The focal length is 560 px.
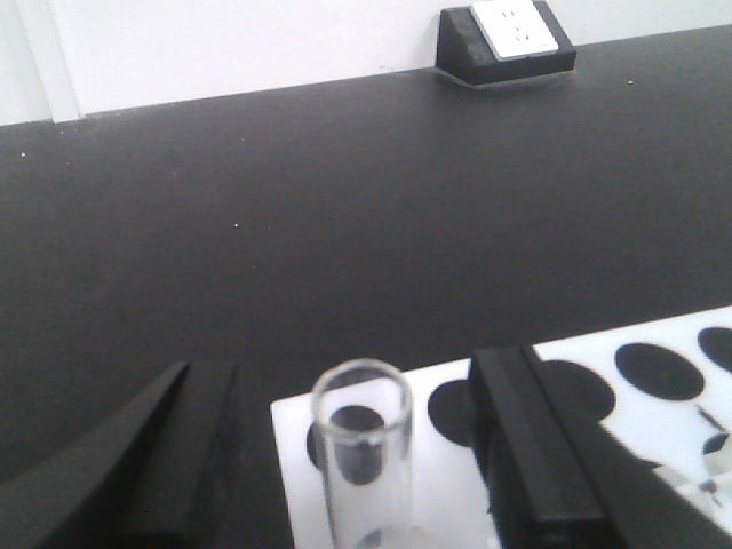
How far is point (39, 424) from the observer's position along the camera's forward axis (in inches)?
10.36

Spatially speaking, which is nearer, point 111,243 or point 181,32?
point 111,243

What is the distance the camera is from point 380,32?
66.8 cm

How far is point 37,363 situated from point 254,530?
6.10 inches

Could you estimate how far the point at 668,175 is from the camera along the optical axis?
0.467 m

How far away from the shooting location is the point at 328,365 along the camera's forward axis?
293 mm

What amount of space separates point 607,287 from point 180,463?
0.319 meters

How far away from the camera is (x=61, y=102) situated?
1.847 ft

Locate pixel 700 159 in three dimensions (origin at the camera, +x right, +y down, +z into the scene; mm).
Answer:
(298, -79, 492)

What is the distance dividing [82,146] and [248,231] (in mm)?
224

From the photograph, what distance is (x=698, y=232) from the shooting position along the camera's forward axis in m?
0.397

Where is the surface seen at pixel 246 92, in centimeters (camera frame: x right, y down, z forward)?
(-12.2, -17.9, 63.9)

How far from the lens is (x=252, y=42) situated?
2.021 feet

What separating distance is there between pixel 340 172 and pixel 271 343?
20.9 cm

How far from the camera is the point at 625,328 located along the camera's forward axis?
7.06 inches

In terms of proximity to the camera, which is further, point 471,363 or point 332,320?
point 332,320

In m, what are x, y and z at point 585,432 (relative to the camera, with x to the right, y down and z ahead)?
(0.034, 0.027, 0.083)

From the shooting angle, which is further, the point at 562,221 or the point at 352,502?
the point at 562,221

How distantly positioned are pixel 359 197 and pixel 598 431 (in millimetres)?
365

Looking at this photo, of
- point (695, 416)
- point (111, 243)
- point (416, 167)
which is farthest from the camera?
point (416, 167)

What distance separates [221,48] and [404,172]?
27.2 cm

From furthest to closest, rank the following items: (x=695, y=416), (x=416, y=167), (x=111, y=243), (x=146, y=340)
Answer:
(x=416, y=167) → (x=111, y=243) → (x=146, y=340) → (x=695, y=416)

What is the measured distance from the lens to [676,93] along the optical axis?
2.060 ft
